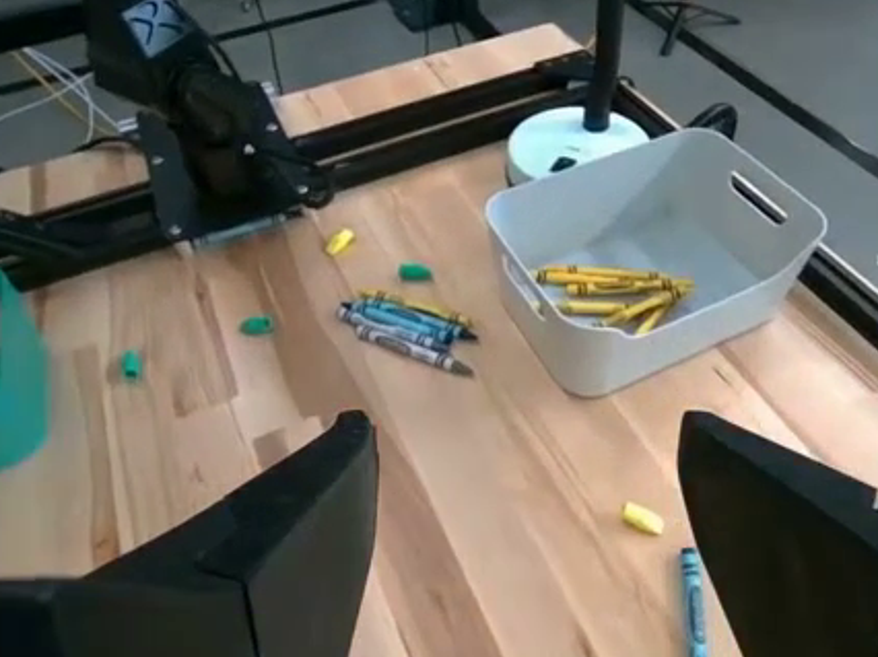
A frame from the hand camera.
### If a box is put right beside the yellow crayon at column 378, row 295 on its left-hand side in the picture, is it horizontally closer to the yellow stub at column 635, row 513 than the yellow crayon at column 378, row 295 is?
no

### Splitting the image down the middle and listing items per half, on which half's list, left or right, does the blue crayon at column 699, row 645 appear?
right

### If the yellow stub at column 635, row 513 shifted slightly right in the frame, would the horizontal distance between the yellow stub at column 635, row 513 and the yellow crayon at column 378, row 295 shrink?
no

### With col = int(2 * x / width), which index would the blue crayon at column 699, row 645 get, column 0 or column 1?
column 1

